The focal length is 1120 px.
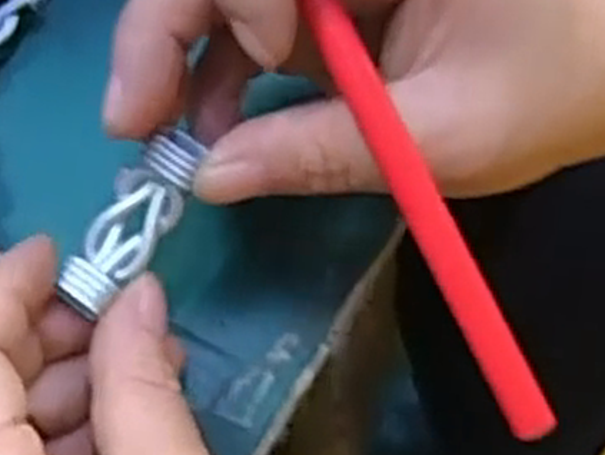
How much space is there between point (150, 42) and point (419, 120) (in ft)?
0.19

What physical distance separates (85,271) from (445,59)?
91 millimetres

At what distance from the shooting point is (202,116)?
26.2 centimetres

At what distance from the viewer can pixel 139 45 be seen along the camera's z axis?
232mm

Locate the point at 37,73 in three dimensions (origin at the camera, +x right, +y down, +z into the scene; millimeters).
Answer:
(-73, -42, 304)

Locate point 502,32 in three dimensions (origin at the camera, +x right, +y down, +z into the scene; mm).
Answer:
(42, -42, 239)

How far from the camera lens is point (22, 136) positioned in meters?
0.30

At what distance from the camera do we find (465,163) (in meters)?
0.24

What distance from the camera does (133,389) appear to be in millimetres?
230

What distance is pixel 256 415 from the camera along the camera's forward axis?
0.27 meters

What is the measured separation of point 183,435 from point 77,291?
0.04 meters

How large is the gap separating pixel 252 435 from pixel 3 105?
11.1cm

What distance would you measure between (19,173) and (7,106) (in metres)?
0.02

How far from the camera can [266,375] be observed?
275 mm

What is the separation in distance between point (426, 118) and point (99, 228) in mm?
76

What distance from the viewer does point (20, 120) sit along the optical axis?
0.981 feet

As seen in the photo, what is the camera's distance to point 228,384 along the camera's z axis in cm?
27.5

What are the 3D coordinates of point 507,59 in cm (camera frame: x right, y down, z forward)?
(4.3, -3.6, 24.1)
